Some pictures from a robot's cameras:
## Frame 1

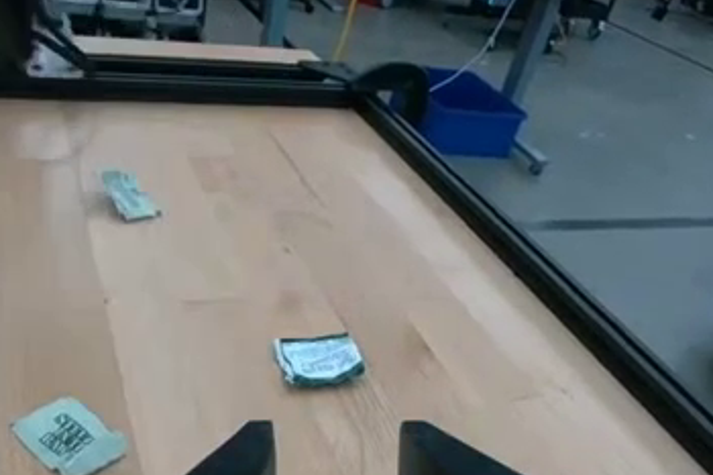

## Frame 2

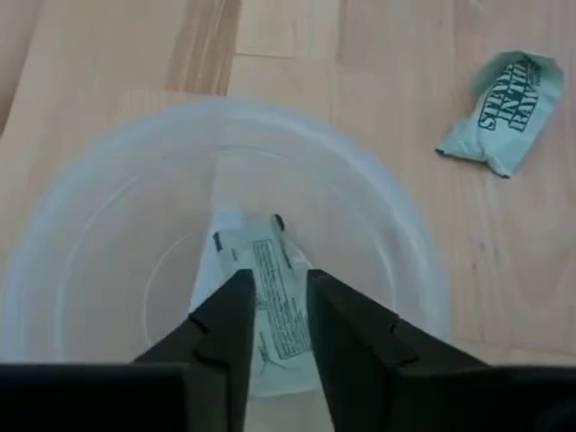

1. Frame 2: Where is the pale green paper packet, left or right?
Right.
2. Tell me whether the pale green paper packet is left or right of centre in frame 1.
Left.
